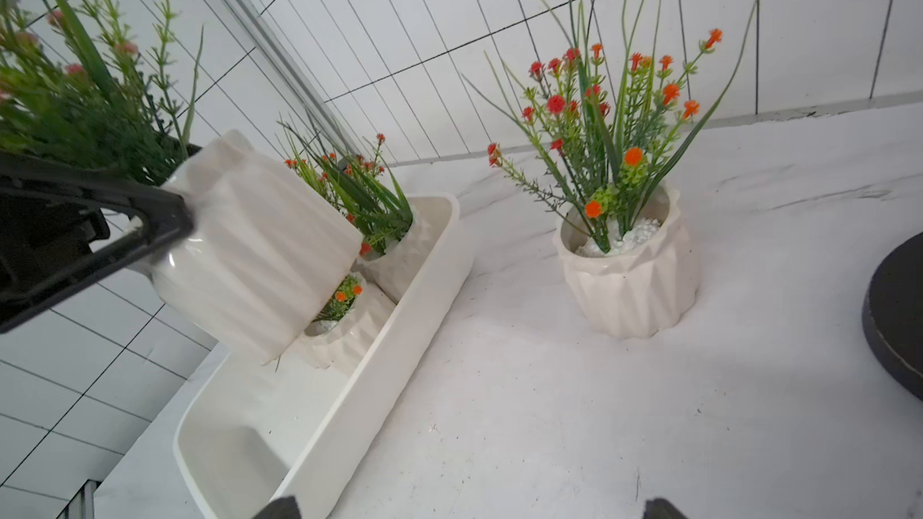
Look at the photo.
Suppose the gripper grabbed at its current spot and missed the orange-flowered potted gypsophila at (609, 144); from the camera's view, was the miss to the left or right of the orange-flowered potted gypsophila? Left.
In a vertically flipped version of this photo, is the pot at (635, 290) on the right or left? Right.
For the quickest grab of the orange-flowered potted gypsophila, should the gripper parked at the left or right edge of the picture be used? Right.
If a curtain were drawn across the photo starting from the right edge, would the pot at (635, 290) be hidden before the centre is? Yes.
